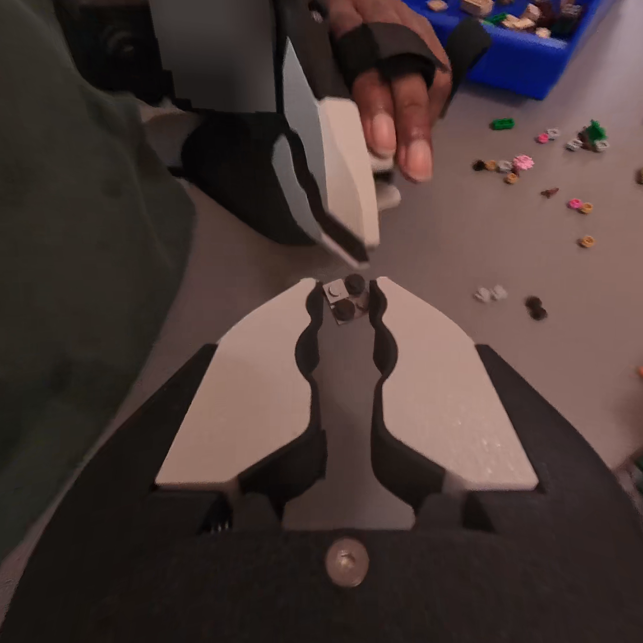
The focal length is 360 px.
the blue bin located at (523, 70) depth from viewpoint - 11 in
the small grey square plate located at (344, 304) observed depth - 5 in
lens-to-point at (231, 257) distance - 11 in
